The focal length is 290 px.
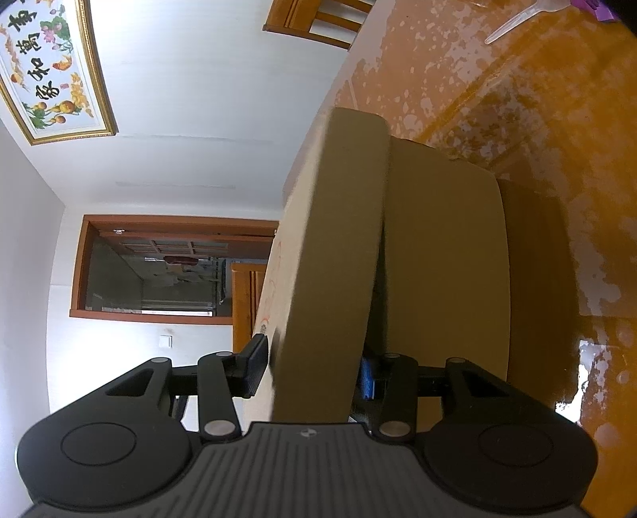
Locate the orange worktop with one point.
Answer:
[557, 119]

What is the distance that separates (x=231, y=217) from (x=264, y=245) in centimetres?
42.4

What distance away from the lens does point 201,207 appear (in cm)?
226.5

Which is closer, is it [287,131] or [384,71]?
[384,71]

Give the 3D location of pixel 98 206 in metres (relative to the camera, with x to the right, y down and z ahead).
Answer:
(-1.802, -0.578, 2.049)

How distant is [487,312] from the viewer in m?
0.157

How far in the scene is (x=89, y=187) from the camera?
69.12 inches

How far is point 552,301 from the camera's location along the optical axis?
5.44 inches

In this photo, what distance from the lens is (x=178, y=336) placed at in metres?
2.006

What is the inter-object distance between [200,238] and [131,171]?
93.2cm

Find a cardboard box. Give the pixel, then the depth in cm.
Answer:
(445, 255), 15.6 cm

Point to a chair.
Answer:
(314, 15)

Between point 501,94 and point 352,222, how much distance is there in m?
0.187

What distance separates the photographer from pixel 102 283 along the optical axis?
256.9 centimetres

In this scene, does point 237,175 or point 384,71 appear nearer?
point 384,71

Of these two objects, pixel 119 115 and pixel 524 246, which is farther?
pixel 119 115

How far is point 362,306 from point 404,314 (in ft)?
0.162

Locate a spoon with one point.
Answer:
[517, 20]

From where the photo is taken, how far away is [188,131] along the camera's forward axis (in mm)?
1371

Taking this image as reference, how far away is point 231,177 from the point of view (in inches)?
73.01

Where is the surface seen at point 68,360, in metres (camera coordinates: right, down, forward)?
(-1.862, 0.674, 1.679)
